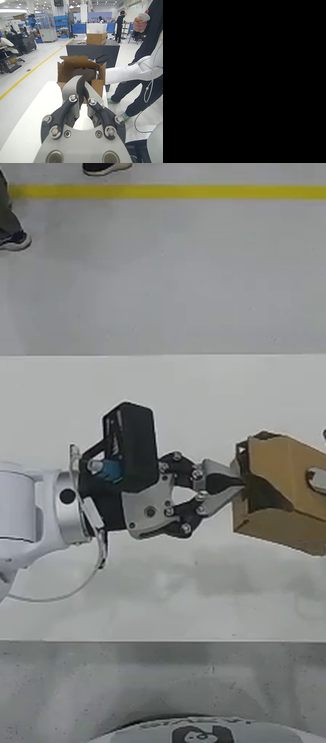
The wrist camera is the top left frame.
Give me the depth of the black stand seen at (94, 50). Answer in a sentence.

That's 100.4 centimeters.

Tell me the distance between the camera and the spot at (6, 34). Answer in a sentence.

Its depth is about 283.9 centimeters.

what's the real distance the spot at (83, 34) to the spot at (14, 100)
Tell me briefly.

Estimated: 646.5 centimeters.

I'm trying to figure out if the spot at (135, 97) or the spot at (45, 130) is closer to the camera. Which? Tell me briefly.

The spot at (45, 130), I think.

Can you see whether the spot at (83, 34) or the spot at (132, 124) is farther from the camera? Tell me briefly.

the spot at (83, 34)

